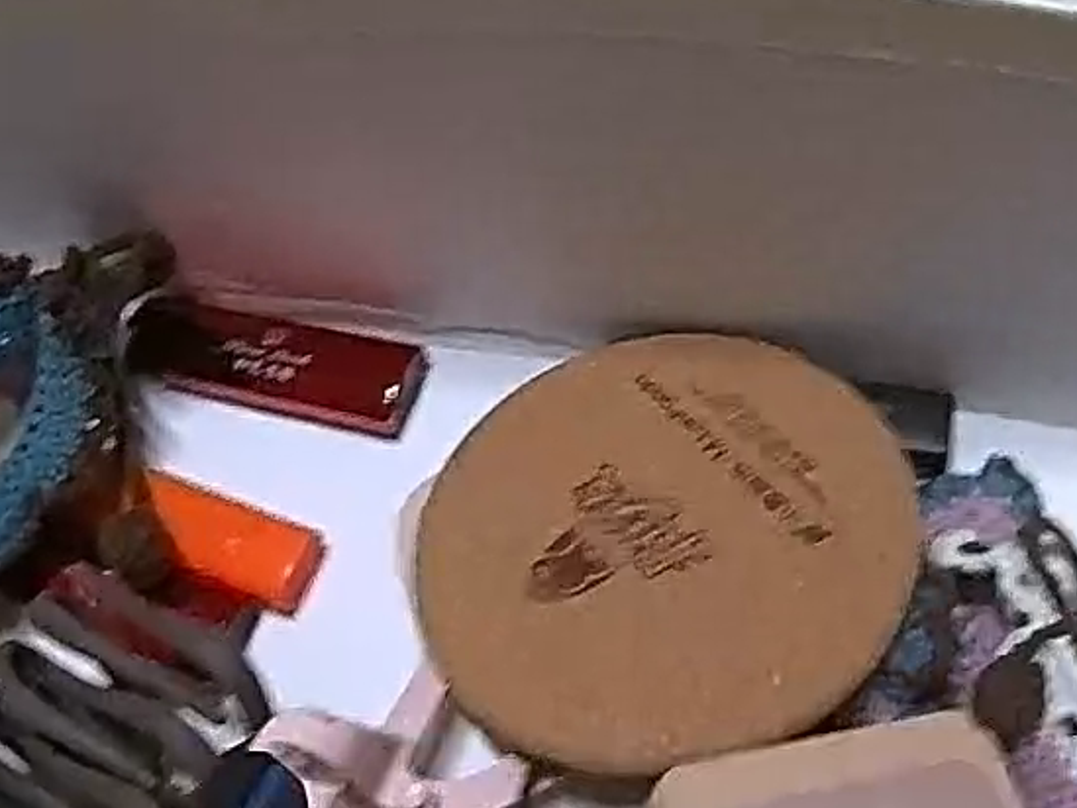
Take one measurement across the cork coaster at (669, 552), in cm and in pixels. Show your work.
True span ≈ 9.8 cm
Edges: (415, 620), (916, 482)
Apparent span = √((916 − 415)² + (620 − 482)²) = 520 px
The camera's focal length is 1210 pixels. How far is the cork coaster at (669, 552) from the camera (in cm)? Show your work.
Depth = focal length × true span ÷ apparent span = 1210 × 9.8 ÷ 520 = 22.8 cm
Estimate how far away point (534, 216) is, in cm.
23.4
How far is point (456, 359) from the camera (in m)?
0.28
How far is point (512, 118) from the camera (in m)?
0.21
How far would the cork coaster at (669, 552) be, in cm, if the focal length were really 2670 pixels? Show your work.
Depth = focal length × true span ÷ apparent span = 2670 × 9.8 ÷ 520 = 50.3 cm
